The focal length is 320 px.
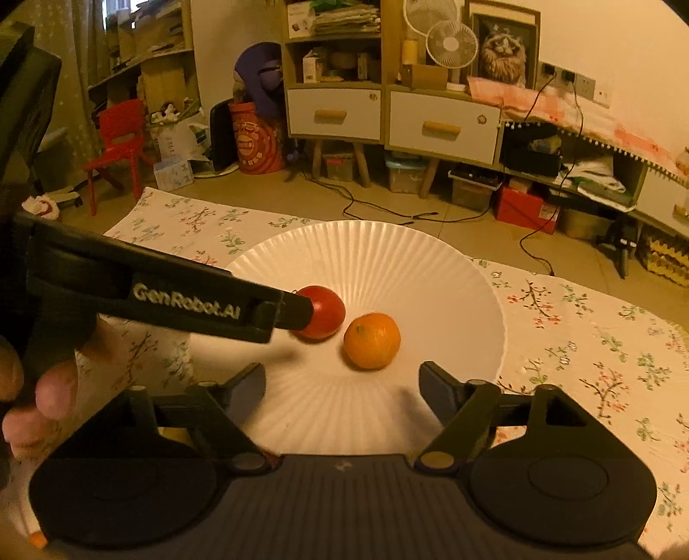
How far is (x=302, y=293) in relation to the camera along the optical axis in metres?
0.233

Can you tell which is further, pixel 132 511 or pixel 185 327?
pixel 185 327

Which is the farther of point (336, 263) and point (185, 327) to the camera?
point (336, 263)

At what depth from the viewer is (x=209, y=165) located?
1.386m

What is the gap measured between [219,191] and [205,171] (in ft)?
0.817

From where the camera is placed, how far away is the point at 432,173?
106.1 cm

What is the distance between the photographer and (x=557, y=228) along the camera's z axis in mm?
972

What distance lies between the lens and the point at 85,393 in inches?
7.94

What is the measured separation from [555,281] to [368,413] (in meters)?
0.240

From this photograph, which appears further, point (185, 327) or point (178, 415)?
point (185, 327)

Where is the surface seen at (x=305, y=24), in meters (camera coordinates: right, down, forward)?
(-0.129, -0.960, 0.838)

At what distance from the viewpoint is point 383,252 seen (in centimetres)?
27.7

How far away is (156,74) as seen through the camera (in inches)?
48.15

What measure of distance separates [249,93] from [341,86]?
434 millimetres

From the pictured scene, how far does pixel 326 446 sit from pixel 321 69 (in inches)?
48.51

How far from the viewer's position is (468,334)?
20.5cm

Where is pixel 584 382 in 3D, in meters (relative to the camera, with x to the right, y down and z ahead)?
(0.192, 0.071, 0.193)
